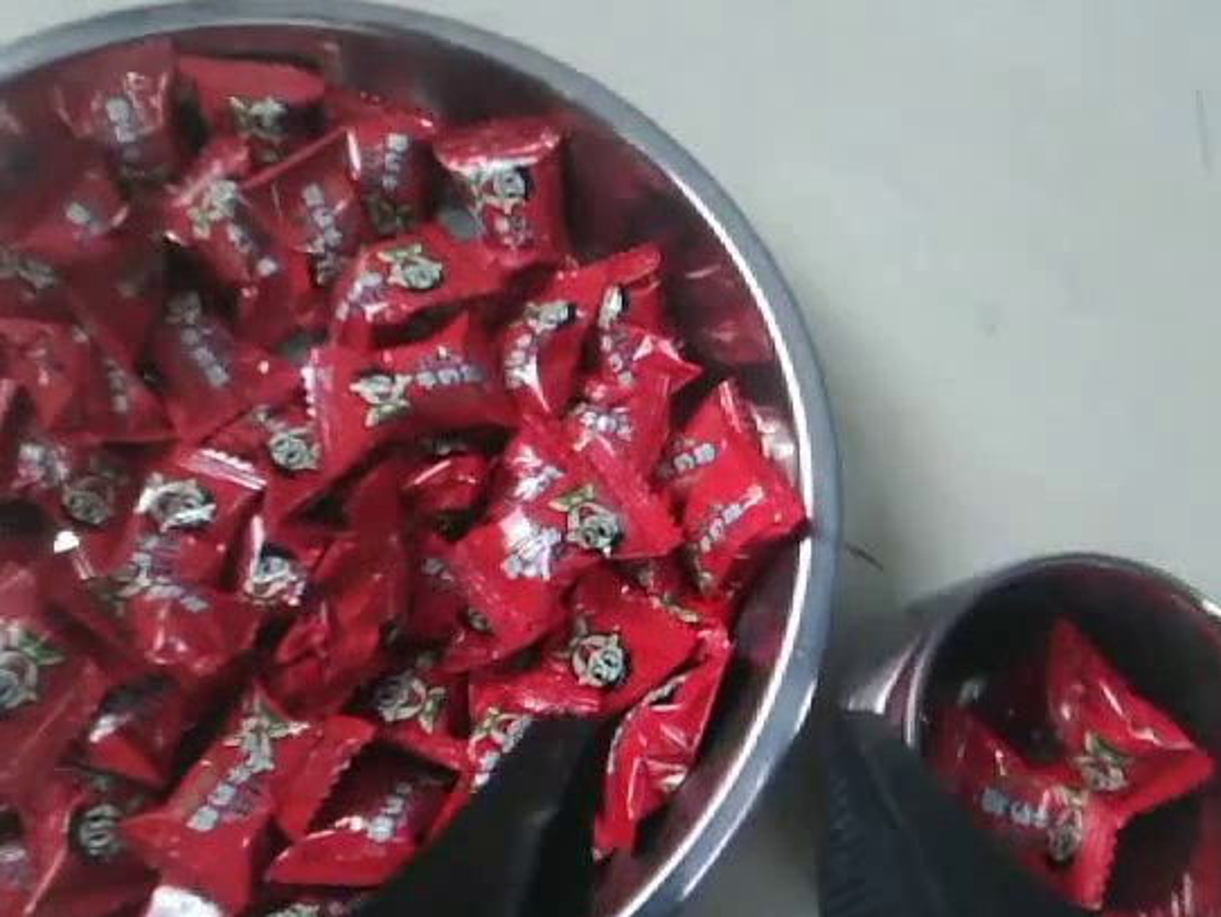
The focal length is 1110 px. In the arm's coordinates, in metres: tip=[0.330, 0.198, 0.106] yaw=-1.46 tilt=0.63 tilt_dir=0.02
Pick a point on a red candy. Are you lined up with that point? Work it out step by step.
Red candy: pixel (503, 163)
Spot straight below the gripper: (667, 794)
Error right in the picture: about -0.042 m
Error up in the picture: about 0.142 m
Picture right, in the arm's axes = (cos(yaw), sin(yaw)) = (cos(-1.46), sin(-1.46)) = (0.111, -0.994)
Picture up, in the arm's axes = (-sin(yaw), cos(yaw)) = (0.994, 0.111)
Move = error right * picture right + error up * picture up = -0.042 * (0.111, -0.994) + 0.142 * (0.994, 0.111) = (0.136, 0.058) m
New position = tip + move = (0.330, 0.198) + (0.136, 0.058) = (0.466, 0.256) m
Length of the move = sqrt(0.136^2 + 0.058^2) = 0.148 m
Lined up (within 0.02 m)? 0.148 >= 0.02, so no
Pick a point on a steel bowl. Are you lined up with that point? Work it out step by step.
Steel bowl: pixel (638, 190)
Spot straight below the gripper: (667, 794)
Error right in the picture: about -0.009 m
Error up in the picture: about 0.135 m
Picture right, in the arm's axes = (cos(yaw), sin(yaw)) = (cos(-1.46), sin(-1.46)) = (0.111, -0.994)
Picture up, in the arm's axes = (-sin(yaw), cos(yaw)) = (0.994, 0.111)
Move = error right * picture right + error up * picture up = -0.009 * (0.111, -0.994) + 0.135 * (0.994, 0.111) = (0.133, 0.024) m
New position = tip + move = (0.330, 0.198) + (0.133, 0.024) = (0.463, 0.222) m
Length of the move = sqrt(0.133^2 + 0.024^2) = 0.135 m
Lined up (within 0.02 m)? 0.135 >= 0.02, so no
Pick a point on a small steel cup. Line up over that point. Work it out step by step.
Small steel cup: pixel (1168, 640)
Spot straight below the gripper: (667, 794)
Error right in the picture: about 0.086 m
Error up in the picture: about 0.027 m
Picture right, in the arm's axes = (cos(yaw), sin(yaw)) = (cos(-1.46), sin(-1.46)) = (0.111, -0.994)
Picture up, in the arm's axes = (-sin(yaw), cos(yaw)) = (0.994, 0.111)
Move = error right * picture right + error up * picture up = 0.086 * (0.111, -0.994) + 0.027 * (0.994, 0.111) = (0.036, -0.082) m
New position = tip + move = (0.330, 0.198) + (0.036, -0.082) = (0.366, 0.116) m
Length of the move = sqrt(0.036^2 + (-0.082)^2) = 0.090 m
Lined up before moving (within 0.02 m)? 0.090 >= 0.02, so no
